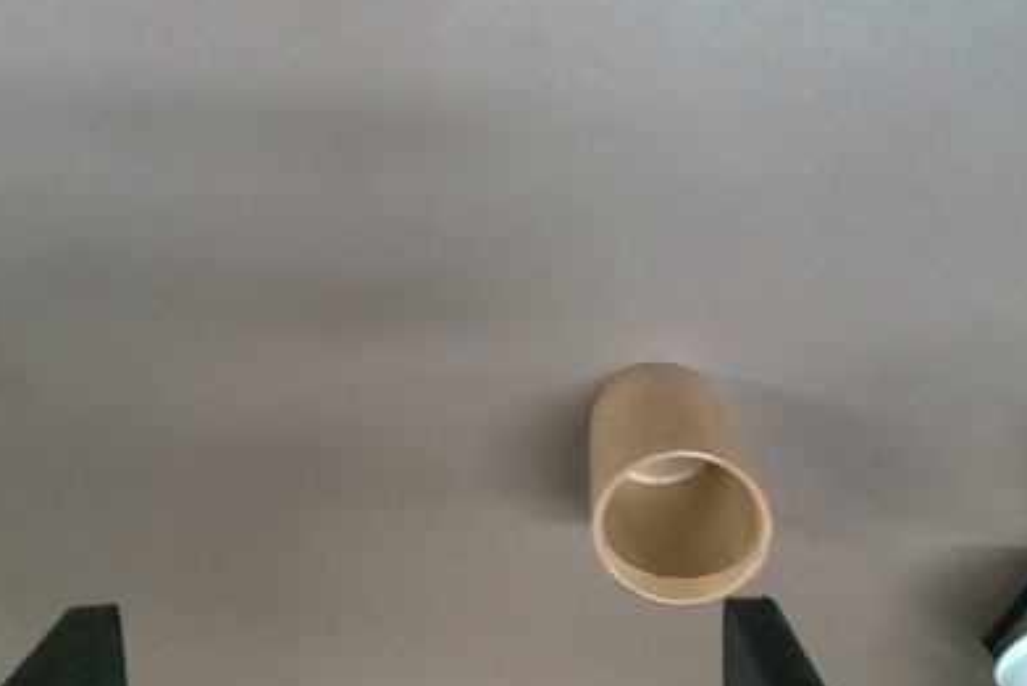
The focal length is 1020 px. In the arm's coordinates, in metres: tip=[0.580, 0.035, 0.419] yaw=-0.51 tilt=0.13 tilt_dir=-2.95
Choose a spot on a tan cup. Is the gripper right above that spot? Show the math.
Tan cup: at (684, 524)
Where the gripper would land: (540, 199)
Gap right in the picture ≈ 0.077 m
Gap up in the picture ≈ -0.163 m
Picture right, in the arm's axes = (cos(yaw), sin(yaw)) = (cos(-0.51), sin(-0.51)) = (0.873, -0.488)
Picture up, in the arm's axes = (-sin(yaw), cos(yaw)) = (0.488, 0.873)
Move = gap right * picture right + gap up * picture up = 0.077 * (0.873, -0.488) + (-0.163) * (0.488, 0.873) = (-0.012, -0.180) m
New position = tip + move = (0.580, 0.035) + (-0.012, -0.180) = (0.568, -0.145) m
Length of the move = sqrt((-0.012)^2 + (-0.180)^2) = 0.180 m
Lined up (within 0.02 m)? 0.180 >= 0.02, so no
